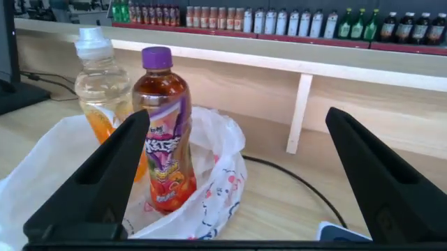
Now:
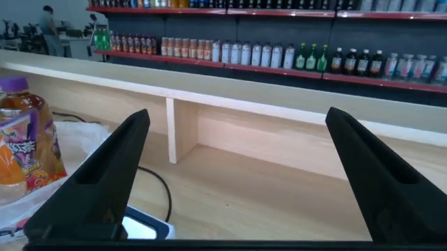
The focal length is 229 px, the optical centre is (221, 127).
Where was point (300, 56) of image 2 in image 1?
[345, 24]
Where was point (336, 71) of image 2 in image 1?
[386, 39]
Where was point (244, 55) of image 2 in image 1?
[279, 24]
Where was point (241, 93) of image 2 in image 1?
[408, 66]
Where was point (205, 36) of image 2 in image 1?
[233, 4]
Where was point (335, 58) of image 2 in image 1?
[387, 25]
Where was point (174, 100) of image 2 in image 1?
[314, 76]
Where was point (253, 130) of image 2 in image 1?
[390, 112]
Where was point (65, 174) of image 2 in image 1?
[193, 175]
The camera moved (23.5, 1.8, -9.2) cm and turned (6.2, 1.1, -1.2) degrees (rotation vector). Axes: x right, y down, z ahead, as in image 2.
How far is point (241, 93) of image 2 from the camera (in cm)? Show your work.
In image 1: (408, 66)
Lens distortion: small
Without the rotation = (408, 66) rotated by (-6.2, -1.1, 1.2) degrees = (398, 96)
Shift in x = 398 - 241 = 157 px
Pixels from centre = 398 - 221 = 177 px
Depth = (focal length * move right - pixels from centre * move ahead) / shift = (229 * 23.5 - 177 * (-9.2)) / 157 = (5381.5 - (-1628.4)) / 157 = 7009.9 / 157 = 44.6 cm
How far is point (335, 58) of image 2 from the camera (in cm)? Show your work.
In image 1: (387, 25)
Lens distortion: small
Without the rotation = (387, 25) rotated by (-6.2, -1.1, 1.2) degrees = (376, 58)
Shift in x = 376 - 335 = 41 px
Pixels from centre = 376 - 221 = 155 px
Depth = (focal length * move right - pixels from centre * move ahead) / shift = (229 * 23.5 - 155 * (-9.2)) / 41 = (5381.5 - (-1426)) / 41 = 6807.5 / 41 = 166.0 cm
